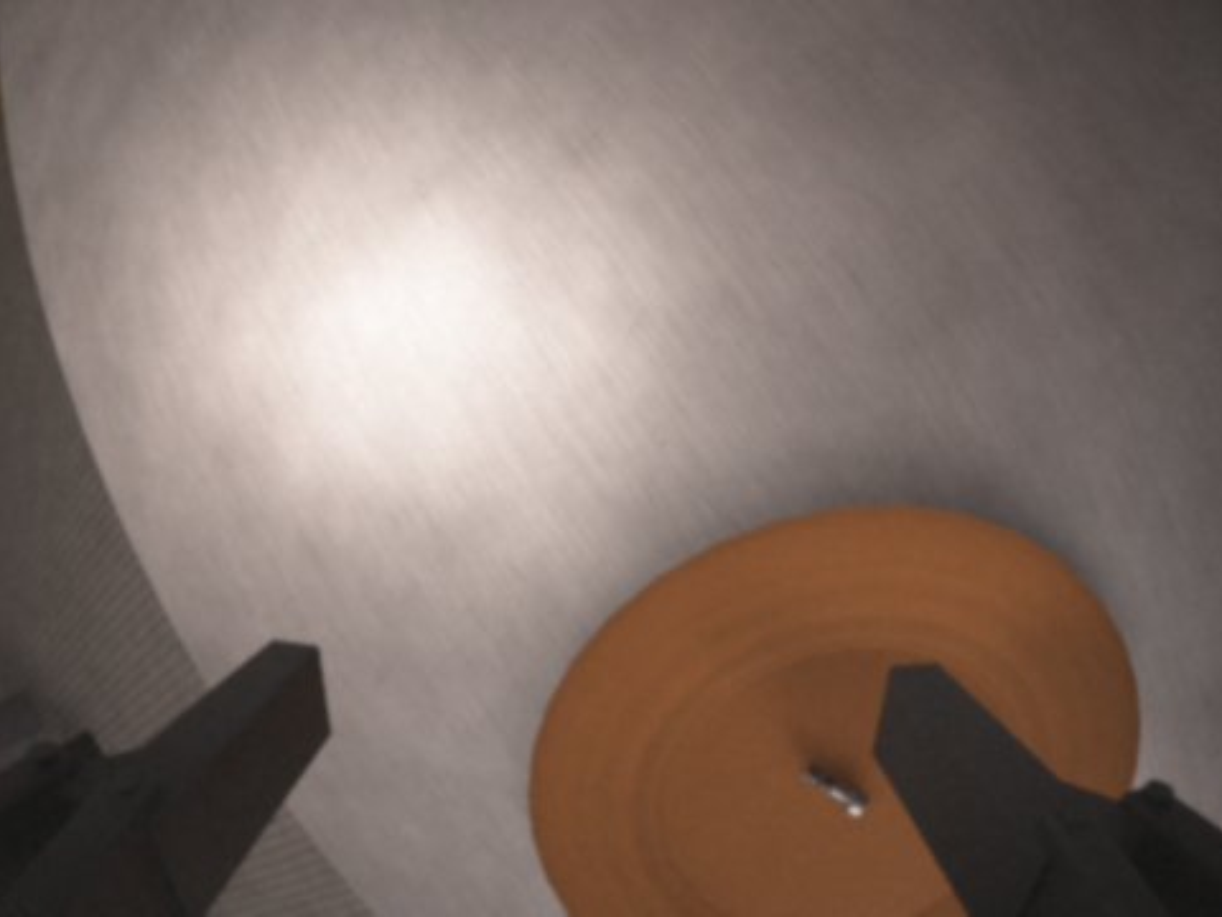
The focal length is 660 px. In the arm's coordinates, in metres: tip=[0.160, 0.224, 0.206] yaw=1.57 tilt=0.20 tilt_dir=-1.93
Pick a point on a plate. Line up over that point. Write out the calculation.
Plate: at (793, 686)
Going straight down, the gripper lands at: (675, 552)
Error right in the picture ≈ 0.045 m
Error up in the picture ≈ -0.045 m
Picture right, in the arm's axes = (cos(yaw), sin(yaw)) = (cos(1.57), sin(1.57)) = (0.001, 1.000)
Picture up, in the arm's axes = (-sin(yaw), cos(yaw)) = (-1.000, 0.001)
Move = error right × picture right + error up × picture up = 0.045 × (0.001, 1.000) + (-0.045) × (-1.000, 0.001) = (0.045, 0.045) m
New position = tip + move = (0.160, 0.224) + (0.045, 0.045) = (0.205, 0.269) m
Distance to move = √(0.045² + 0.045²) = 0.064 m
Already lined up (within 0.02 m)? 0.064 ≥ 0.02, so no
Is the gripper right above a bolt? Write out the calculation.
Bolt: at (838, 790)
Going straight down, the gripper lands at: (675, 552)
Error right in the picture ≈ 0.067 m
Error up in the picture ≈ -0.084 m
Picture right, in the arm's axes = (cos(yaw), sin(yaw)) = (cos(1.57), sin(1.57)) = (0.001, 1.000)
Picture up, in the arm's axes = (-sin(yaw), cos(yaw)) = (-1.000, 0.001)
Move = error right × picture right + error up × picture up = 0.067 × (0.001, 1.000) + (-0.084) × (-1.000, 0.001) = (0.084, 0.067) m
New position = tip + move = (0.160, 0.224) + (0.084, 0.067) = (0.244, 0.291) m
Distance to move = √(0.084² + 0.067²) = 0.107 m
Lined up (within 0.02 m)? 0.107 ≥ 0.02, so no
